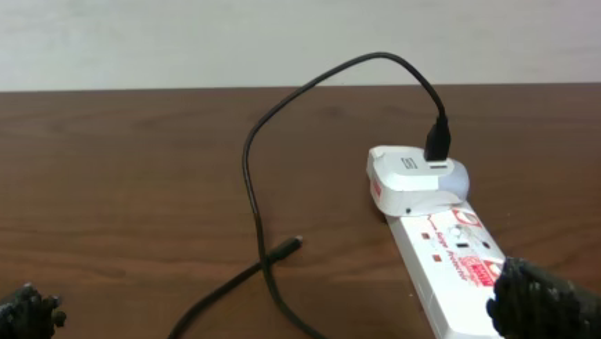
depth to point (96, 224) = 359 mm.
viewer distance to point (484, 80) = 628 mm.
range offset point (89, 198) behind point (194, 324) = 102 mm.
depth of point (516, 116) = 554 mm.
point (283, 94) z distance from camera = 587 mm.
